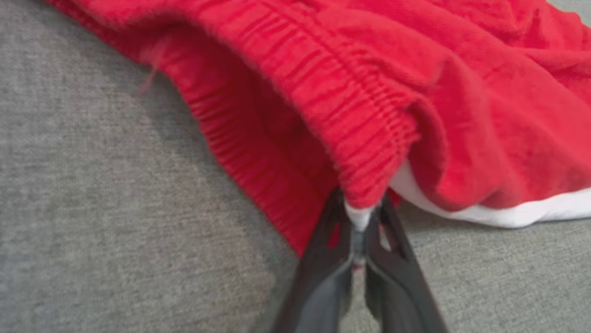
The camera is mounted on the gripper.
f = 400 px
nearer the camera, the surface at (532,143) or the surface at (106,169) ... surface at (106,169)
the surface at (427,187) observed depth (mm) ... 110
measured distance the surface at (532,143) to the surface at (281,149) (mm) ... 97
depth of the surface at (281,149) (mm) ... 118
